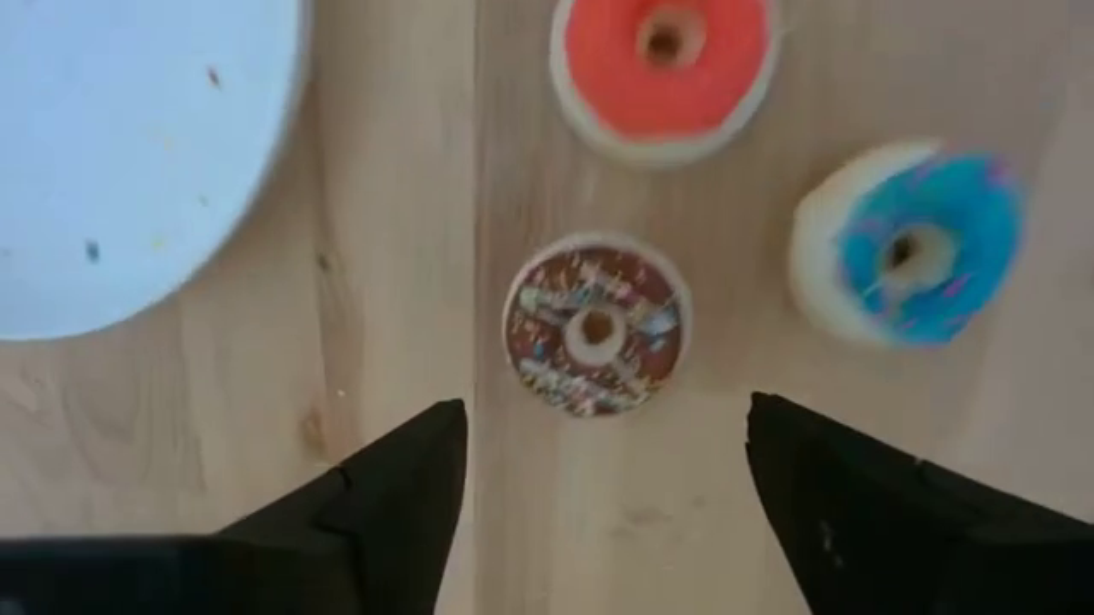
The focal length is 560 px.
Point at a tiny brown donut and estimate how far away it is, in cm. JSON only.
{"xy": [599, 304], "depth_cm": 15.0}
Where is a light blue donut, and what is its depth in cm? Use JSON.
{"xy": [954, 195], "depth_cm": 12.3}
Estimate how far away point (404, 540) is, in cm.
7.3
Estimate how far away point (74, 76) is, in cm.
14.3
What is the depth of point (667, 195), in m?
0.146
